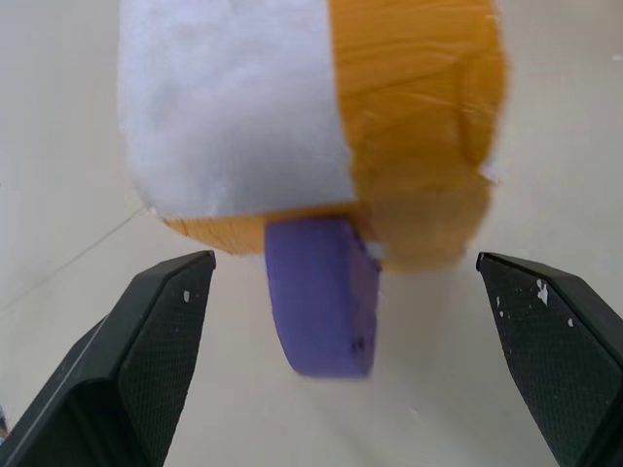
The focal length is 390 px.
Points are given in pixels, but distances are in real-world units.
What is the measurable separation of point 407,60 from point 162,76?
62 mm

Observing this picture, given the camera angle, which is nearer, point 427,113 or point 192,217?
point 427,113

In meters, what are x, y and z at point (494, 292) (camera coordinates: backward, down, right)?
(-0.094, 0.014, 0.045)

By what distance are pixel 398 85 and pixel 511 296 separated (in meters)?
0.05

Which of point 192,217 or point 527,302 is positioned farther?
point 192,217

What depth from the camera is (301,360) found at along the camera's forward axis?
115 mm

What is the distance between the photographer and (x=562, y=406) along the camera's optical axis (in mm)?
70

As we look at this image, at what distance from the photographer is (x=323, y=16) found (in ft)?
0.26

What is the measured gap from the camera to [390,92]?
7.4 cm

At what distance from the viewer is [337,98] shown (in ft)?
0.25

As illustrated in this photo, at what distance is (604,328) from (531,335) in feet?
0.06

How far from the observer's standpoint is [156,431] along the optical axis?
67 millimetres

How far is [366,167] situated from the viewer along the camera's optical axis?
0.272 feet

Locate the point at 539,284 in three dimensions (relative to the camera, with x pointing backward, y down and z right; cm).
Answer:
(-7.6, 1.0, 4.5)

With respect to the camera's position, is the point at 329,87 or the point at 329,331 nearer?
the point at 329,87

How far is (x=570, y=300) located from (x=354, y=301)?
5.3 cm

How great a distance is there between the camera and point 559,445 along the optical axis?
70 millimetres

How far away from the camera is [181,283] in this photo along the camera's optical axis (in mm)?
81

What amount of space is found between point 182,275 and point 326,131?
4.3 centimetres

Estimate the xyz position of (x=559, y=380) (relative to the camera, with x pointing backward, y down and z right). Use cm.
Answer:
(-7.0, 2.7, 4.6)

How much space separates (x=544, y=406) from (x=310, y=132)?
7.2 cm
